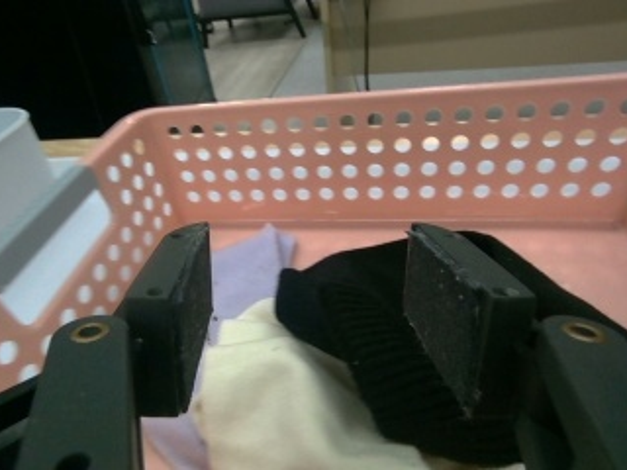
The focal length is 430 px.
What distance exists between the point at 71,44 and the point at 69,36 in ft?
0.070

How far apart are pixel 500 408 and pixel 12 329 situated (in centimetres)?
17.3

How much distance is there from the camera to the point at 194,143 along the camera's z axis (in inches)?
10.15

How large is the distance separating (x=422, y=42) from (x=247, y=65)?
5.202 feet

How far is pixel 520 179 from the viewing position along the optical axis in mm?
247

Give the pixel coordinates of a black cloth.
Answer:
(351, 324)

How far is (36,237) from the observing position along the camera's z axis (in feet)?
0.567

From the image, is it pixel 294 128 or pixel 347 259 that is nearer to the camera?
pixel 347 259

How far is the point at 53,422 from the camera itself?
4.6cm

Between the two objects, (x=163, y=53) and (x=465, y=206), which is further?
(x=163, y=53)

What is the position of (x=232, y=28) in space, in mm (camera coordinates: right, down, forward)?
(-672, -1704, 3447)

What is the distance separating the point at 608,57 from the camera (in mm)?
1287

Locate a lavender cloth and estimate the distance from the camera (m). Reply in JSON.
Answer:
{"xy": [241, 265], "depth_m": 0.235}

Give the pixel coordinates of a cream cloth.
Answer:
(273, 412)

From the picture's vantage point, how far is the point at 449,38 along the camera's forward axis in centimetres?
131.0

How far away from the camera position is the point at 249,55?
281.1cm

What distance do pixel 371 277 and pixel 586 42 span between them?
4.649 ft

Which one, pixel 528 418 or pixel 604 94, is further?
pixel 604 94

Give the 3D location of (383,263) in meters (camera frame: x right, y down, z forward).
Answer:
(0.033, 0.014, 0.211)

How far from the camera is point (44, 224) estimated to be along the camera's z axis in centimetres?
17.8
